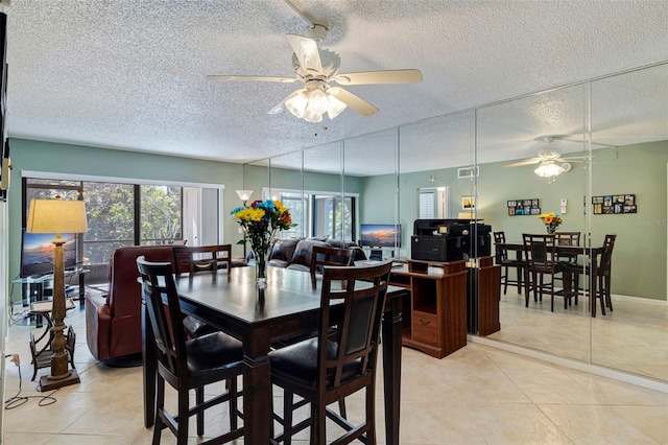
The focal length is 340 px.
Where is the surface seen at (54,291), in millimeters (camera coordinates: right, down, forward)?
(-2178, 541, 2670)

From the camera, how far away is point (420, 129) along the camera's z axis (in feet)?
14.2

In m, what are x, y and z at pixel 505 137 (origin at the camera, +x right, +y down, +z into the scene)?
(1.90, -0.94, 3.79)

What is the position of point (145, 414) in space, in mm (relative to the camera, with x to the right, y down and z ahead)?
(-1173, 1192, 2131)

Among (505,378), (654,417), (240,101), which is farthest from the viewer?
(240,101)

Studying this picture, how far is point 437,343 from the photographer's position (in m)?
3.27

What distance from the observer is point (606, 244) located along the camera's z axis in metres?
3.09

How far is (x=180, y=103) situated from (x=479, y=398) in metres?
3.76

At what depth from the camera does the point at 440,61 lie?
8.54 feet

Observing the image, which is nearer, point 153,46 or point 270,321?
point 270,321

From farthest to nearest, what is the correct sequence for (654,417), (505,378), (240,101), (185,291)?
1. (240,101)
2. (505,378)
3. (654,417)
4. (185,291)

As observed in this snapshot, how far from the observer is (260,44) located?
7.68 feet

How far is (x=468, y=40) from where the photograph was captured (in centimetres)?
229

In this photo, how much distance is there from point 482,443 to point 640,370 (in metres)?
1.83

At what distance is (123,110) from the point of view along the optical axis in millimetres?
3676

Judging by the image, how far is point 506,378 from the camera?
2820mm

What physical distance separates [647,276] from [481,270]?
1.35 metres

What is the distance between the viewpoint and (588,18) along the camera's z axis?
6.73ft

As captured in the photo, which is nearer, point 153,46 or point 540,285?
point 153,46

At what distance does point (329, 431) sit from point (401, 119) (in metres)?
3.40

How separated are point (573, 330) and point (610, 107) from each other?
2165 mm

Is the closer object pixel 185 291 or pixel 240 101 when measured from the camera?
pixel 185 291

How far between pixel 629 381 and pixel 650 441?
35.8 inches
